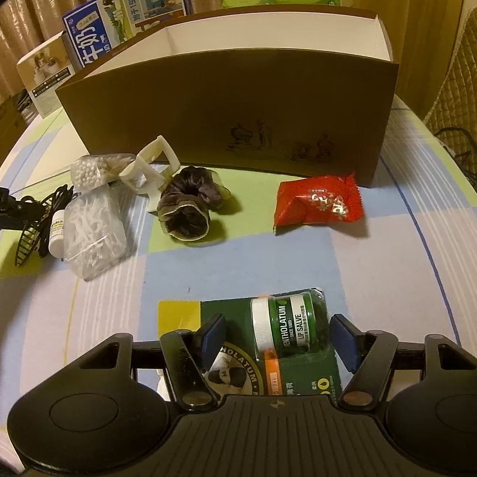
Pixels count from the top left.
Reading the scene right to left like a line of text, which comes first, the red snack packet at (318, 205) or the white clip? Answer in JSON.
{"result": "the red snack packet"}
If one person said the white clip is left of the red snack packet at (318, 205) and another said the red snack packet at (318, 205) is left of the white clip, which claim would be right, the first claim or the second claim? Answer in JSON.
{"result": "the first claim"}
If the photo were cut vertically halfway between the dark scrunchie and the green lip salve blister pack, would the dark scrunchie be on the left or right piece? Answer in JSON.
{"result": "left"}
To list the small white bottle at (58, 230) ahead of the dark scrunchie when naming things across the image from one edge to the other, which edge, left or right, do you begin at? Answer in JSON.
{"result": "left"}
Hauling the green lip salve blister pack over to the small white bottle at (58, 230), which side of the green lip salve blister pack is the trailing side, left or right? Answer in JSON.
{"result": "right"}
